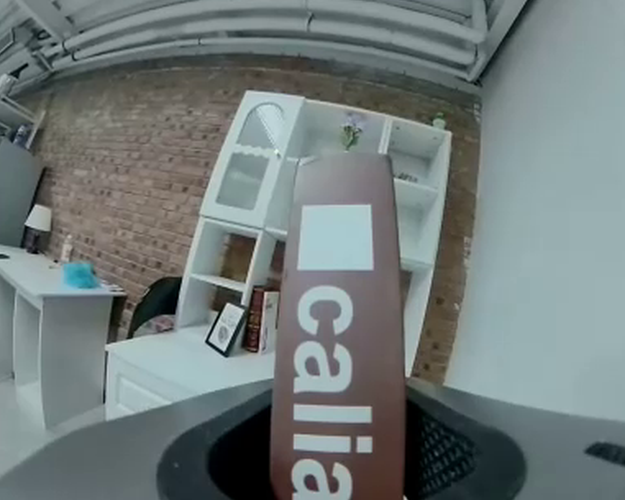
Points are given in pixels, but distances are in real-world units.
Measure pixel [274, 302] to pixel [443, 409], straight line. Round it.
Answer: 112cm
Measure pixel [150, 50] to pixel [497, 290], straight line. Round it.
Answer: 301cm
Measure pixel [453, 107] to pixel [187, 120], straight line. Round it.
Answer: 176cm
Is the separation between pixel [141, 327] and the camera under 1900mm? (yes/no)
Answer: Yes
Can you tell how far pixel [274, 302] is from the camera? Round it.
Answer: 114cm
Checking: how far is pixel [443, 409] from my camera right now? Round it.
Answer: 6cm
